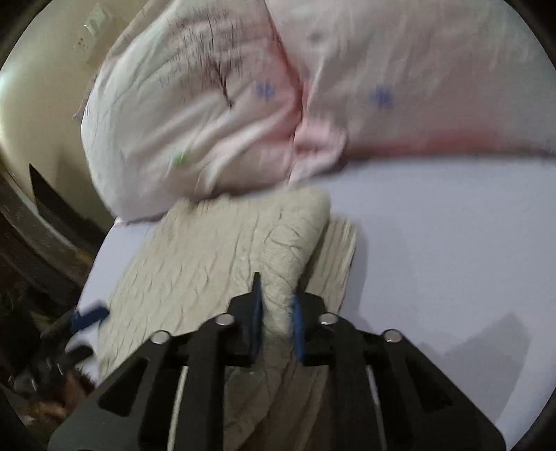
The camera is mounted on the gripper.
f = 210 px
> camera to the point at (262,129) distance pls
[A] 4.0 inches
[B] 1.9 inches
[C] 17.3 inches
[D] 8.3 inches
D
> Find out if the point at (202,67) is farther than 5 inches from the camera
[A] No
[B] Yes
B
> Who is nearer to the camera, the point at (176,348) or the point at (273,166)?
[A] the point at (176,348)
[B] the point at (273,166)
A
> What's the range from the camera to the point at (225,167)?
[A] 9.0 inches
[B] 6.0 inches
A
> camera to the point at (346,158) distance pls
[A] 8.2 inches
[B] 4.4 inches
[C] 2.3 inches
A
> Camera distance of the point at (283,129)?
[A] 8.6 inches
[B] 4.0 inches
A
